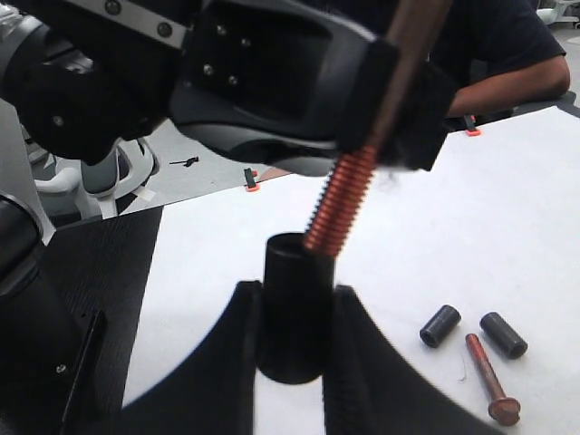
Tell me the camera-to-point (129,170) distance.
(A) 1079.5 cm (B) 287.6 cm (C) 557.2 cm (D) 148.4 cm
D
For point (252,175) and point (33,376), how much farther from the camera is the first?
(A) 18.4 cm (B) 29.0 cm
B
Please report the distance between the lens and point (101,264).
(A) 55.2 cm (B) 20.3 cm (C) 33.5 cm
A
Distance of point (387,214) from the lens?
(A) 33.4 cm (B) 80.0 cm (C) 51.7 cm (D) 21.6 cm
C
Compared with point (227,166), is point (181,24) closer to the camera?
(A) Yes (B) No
A
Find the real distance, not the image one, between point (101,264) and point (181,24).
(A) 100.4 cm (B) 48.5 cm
B
